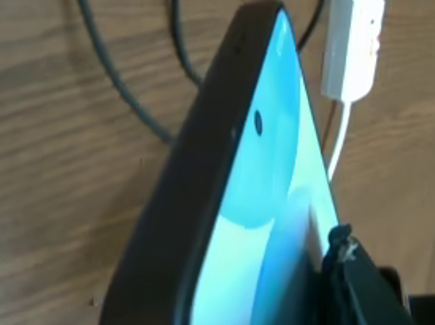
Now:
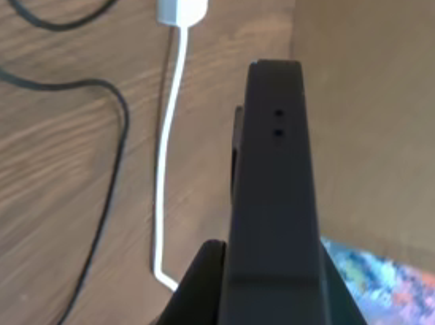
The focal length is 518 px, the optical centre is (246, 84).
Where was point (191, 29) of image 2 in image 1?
[354, 105]
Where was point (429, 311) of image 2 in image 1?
out of view
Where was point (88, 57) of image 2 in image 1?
hidden
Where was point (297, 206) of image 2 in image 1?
on the gripper
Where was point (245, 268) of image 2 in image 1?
on the gripper
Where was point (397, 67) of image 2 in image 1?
out of view
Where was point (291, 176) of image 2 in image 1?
on the gripper
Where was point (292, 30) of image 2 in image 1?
out of view
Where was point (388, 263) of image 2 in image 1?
out of view
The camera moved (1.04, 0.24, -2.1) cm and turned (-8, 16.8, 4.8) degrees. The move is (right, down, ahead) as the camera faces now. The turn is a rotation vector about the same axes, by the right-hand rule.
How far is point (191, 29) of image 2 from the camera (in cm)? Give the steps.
Match in image 1: (354, 105)
Lens distortion: small
With the camera's turn undone = (354, 105) rotated by (8, -16.8, -4.8) degrees = (199, 30)
Disparity in x = 199 - 191 = 8 px, too small to triangulate
Depth ~ 56.1 cm
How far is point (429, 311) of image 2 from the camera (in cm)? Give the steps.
Match in image 1: out of view, so can't triangulate
Depth ~ 95.8 cm
